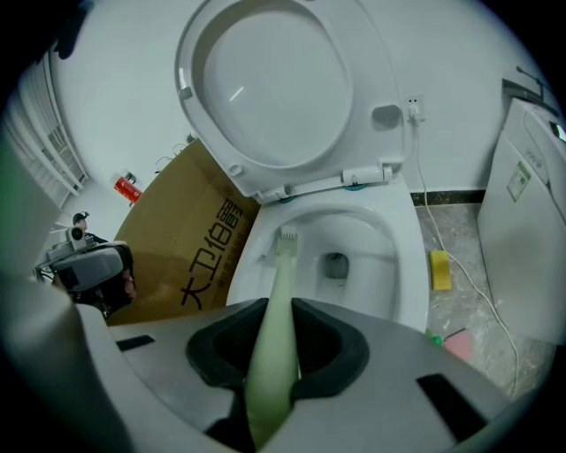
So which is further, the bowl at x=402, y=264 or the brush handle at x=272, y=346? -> bowl
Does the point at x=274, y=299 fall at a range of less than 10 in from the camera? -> Yes.
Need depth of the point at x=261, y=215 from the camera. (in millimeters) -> 366
